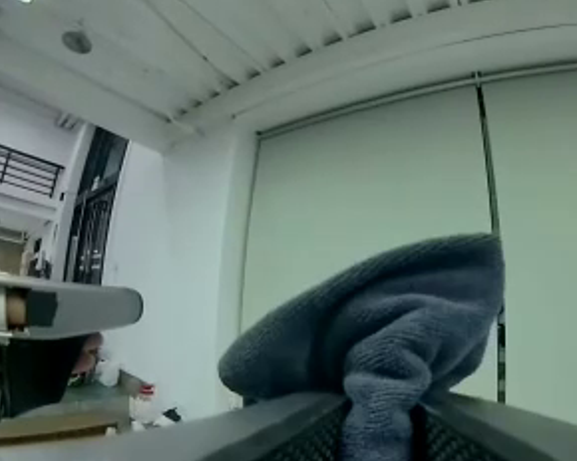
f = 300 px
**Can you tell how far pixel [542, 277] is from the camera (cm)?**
98.4 cm

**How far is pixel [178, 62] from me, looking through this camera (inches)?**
83.3 in

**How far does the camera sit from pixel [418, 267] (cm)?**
9.7 cm

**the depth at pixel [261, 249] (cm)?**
212.6 cm

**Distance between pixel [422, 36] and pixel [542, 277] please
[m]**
1.449 m

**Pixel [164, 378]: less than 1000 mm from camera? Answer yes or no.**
no

